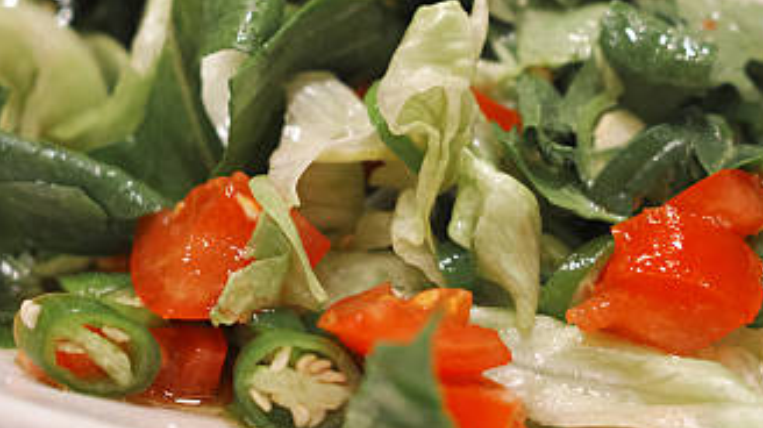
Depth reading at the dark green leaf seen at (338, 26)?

308 millimeters

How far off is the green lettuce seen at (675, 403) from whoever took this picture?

278 millimeters

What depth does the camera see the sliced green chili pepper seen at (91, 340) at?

276 millimeters

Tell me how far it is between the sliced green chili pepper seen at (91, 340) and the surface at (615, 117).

91 millimeters

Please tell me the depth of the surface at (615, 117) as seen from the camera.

310 millimeters

